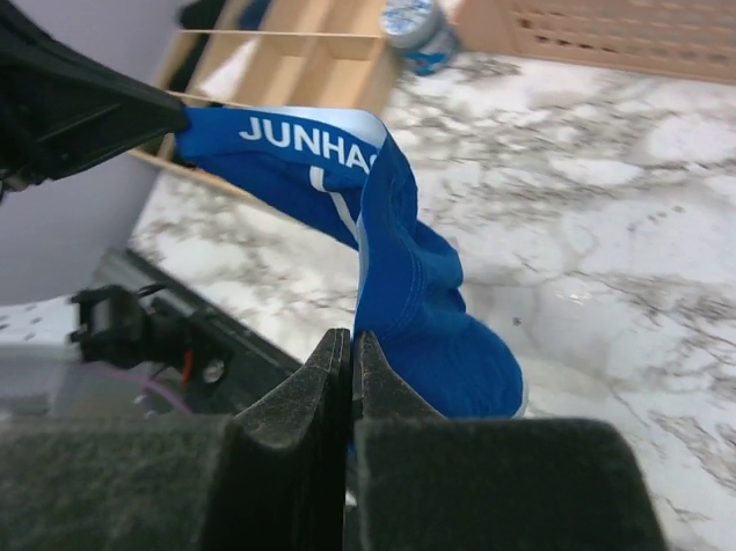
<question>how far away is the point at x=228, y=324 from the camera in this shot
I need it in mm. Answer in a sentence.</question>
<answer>The point at x=228, y=324 has a depth from the camera of 596 millimetres.</answer>
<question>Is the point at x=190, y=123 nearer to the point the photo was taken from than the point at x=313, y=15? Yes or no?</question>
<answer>Yes</answer>
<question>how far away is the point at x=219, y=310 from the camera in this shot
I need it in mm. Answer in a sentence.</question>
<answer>The point at x=219, y=310 sits 614 millimetres from the camera.</answer>
